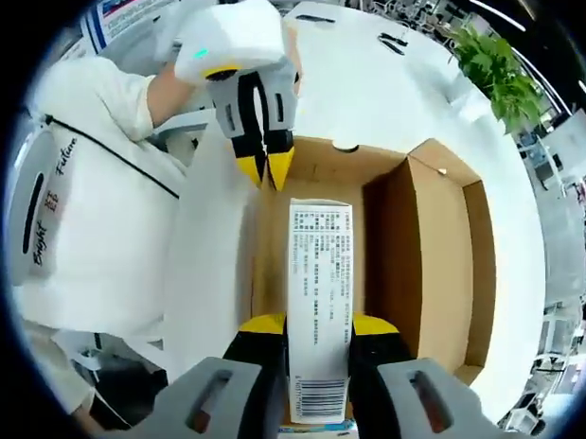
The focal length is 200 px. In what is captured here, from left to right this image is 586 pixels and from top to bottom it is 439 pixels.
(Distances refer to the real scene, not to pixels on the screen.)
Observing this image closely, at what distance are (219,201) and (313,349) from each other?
23.7 centimetres

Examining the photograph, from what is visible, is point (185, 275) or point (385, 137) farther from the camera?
point (385, 137)

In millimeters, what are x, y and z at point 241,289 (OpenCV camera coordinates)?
(-65, 87, 233)

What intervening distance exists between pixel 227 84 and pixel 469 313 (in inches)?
16.06

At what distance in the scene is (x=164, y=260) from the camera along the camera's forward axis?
0.236m

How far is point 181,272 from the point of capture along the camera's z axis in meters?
0.233

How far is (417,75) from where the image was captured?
43.6cm

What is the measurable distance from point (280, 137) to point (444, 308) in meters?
0.253

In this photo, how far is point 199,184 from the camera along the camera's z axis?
0.893 feet

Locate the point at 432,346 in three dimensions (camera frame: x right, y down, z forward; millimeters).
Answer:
(147, 139, 143)

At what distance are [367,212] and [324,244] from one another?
8.18 inches

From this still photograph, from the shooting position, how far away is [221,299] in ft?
0.748

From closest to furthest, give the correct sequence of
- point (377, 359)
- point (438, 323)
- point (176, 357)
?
point (377, 359) → point (438, 323) → point (176, 357)

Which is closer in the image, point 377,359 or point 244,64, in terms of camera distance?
point 377,359

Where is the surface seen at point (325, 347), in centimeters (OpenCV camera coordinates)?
(1.3, 5.6, 7.3)

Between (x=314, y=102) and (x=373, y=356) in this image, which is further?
(x=314, y=102)

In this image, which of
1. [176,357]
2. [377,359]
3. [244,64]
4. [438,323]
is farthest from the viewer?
[176,357]

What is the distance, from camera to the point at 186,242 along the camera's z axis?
246mm

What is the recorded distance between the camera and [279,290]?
22.9 centimetres

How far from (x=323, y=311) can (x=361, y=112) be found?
0.380m

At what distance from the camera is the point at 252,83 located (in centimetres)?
15.0

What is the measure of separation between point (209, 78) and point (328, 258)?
0.438 ft

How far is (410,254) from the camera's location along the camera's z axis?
7.09 inches
